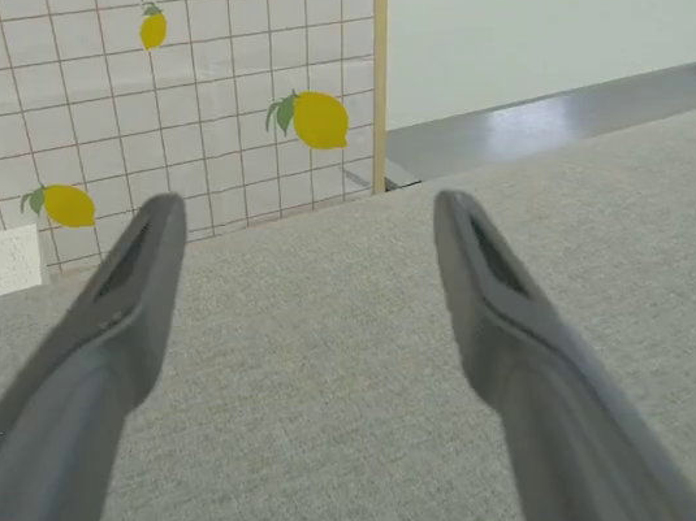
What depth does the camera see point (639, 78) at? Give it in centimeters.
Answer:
The depth is 137.6 cm.
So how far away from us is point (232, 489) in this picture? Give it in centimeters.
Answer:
17.6 cm, roughly.
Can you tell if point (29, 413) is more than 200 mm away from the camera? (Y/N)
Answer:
N
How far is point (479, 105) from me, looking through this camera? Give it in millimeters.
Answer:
Around 1198 mm.
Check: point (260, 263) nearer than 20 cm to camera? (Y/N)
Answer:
N
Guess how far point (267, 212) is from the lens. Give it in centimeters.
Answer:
Its depth is about 85.9 cm.
